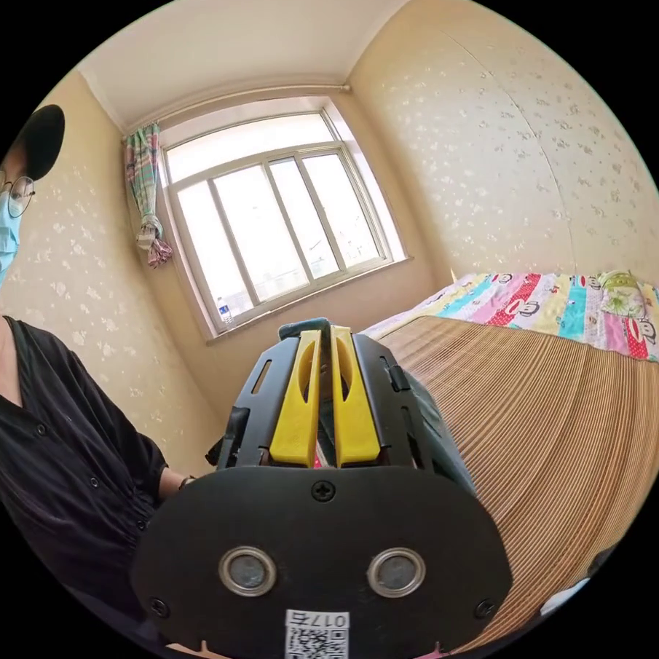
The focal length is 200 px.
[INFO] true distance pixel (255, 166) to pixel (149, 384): 2.01 m
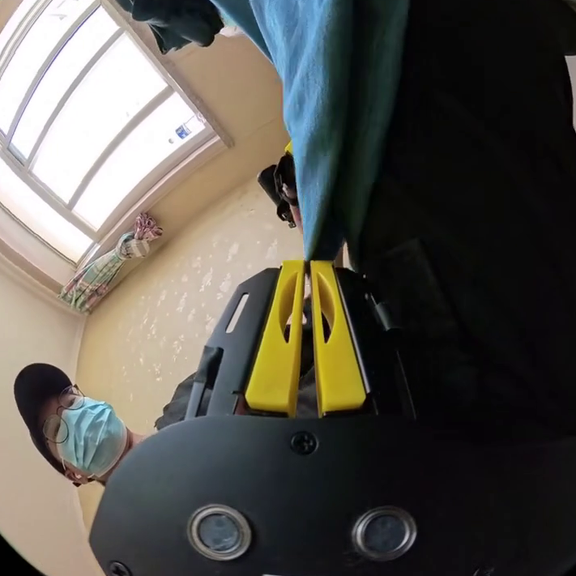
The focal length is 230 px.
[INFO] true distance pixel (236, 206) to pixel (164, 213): 0.55 m
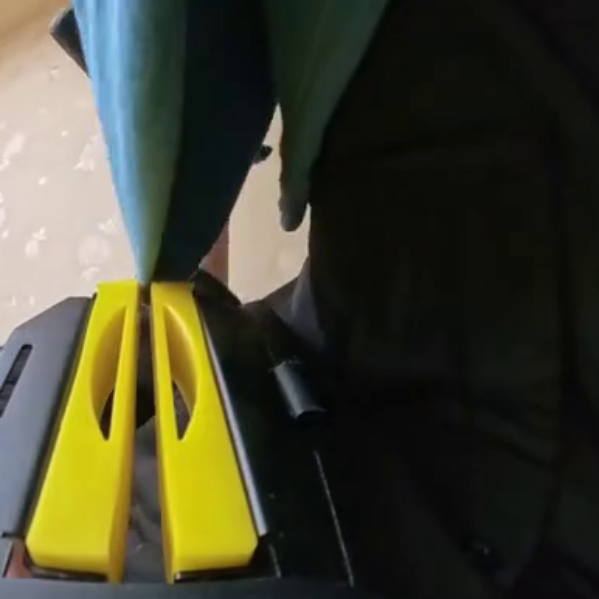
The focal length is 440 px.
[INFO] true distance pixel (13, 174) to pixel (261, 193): 0.59 m
